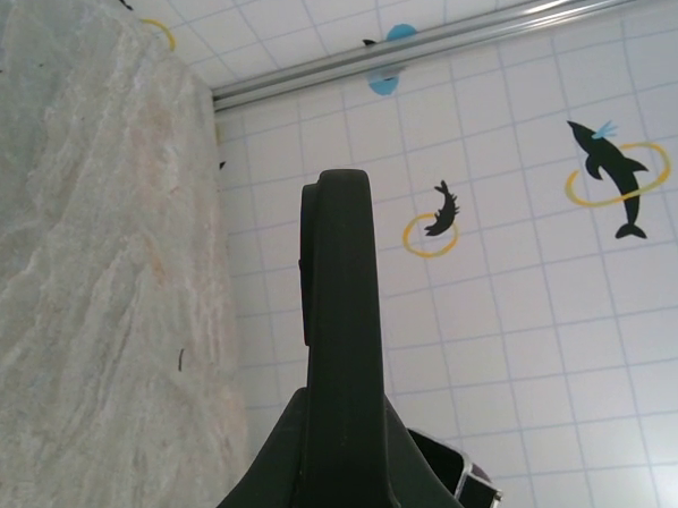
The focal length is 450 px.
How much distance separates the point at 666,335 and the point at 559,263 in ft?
0.524

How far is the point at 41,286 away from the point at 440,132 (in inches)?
21.98

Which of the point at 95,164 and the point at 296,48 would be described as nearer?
the point at 95,164

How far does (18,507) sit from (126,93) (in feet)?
1.279

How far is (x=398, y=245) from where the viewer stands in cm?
67.4

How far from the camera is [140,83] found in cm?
50.3

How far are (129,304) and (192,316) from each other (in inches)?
4.36

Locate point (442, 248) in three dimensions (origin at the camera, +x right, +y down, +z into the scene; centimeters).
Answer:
(15.3, -0.7, 66.0)

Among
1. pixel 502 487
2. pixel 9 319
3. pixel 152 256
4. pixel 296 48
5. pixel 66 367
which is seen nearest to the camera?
pixel 9 319

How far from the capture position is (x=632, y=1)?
24.67 inches

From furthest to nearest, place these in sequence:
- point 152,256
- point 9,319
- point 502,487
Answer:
point 502,487 → point 152,256 → point 9,319

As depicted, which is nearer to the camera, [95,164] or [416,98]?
[95,164]

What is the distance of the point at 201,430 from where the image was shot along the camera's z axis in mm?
498

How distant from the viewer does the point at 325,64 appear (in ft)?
2.300

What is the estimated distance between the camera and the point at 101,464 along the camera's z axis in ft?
1.152

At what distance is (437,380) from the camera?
2.100 feet

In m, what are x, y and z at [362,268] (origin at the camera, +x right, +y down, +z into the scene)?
(0.004, 0.002, 0.072)

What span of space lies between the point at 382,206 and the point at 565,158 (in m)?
0.269

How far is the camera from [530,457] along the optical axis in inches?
23.79

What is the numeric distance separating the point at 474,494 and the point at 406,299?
433 millimetres

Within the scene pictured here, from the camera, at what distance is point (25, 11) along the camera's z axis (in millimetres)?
359

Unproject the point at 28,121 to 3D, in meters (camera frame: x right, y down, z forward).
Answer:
(-0.243, -0.103, 0.342)

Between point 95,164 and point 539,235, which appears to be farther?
point 539,235
